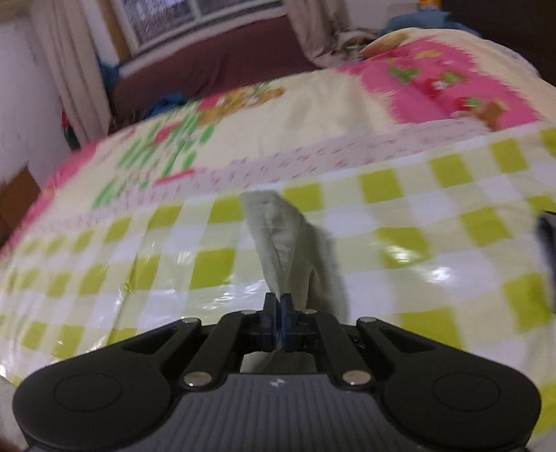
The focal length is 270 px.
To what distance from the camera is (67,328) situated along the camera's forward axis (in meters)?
0.277

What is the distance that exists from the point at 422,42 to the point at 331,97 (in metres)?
0.340

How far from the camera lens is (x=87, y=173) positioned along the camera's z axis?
0.771 metres

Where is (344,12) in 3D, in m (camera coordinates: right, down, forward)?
(0.493, -1.594, 1.503)

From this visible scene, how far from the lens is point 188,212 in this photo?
402 mm

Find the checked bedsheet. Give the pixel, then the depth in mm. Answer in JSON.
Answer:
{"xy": [407, 215], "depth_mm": 297}

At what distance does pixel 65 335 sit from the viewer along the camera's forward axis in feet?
0.877

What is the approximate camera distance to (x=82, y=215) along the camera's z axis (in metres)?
0.520

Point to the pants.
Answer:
[298,245]

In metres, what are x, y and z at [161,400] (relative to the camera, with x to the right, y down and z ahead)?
(-0.024, 0.036, 0.044)

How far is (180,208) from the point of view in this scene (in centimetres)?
41.5

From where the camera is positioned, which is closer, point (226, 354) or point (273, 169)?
point (226, 354)

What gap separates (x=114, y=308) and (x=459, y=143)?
0.556m

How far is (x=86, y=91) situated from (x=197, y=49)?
1037 mm

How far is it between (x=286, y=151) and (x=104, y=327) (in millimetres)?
401

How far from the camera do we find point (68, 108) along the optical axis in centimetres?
167.5

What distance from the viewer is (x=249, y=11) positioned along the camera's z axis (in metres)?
1.566

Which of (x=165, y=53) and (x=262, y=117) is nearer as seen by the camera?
(x=262, y=117)

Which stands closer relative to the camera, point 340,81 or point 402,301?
point 402,301
